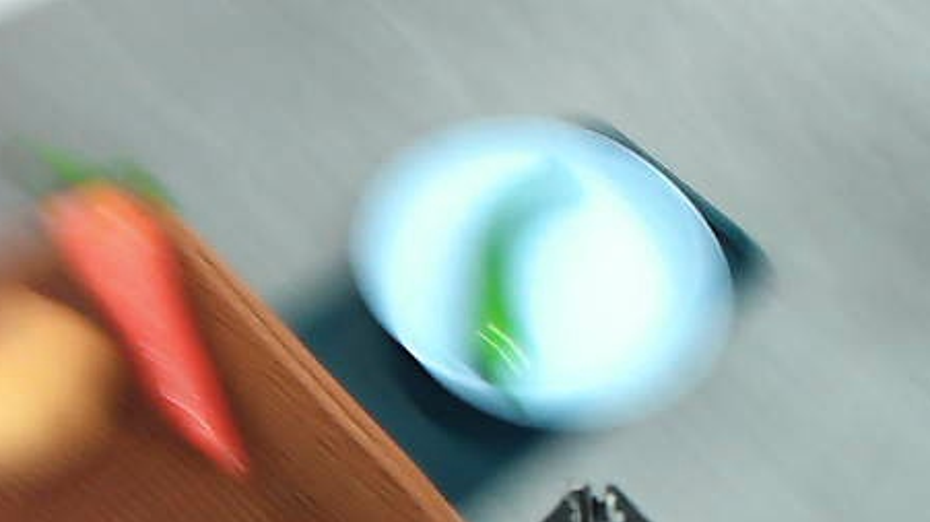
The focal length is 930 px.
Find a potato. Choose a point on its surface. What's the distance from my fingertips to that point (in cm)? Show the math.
Where the fingertips would meet: pixel (594, 518), depth ≈ 13.3 cm
Potato: pixel (23, 374), depth ≈ 43.4 cm
Forward = object depth − fingertip depth = 43.4 − 13.3 = 30.1 cm
Right of the fingertips ≈ -26.3 cm
Down from the fingertips ≈ -0.6 cm
Total distance = √(forward² + right² + down²) = √(30.1² + (-26.3)² + (-0.6)²) = 40.0 cm
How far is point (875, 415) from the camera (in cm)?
53.3
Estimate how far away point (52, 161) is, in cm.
59.9
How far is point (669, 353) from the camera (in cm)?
54.0
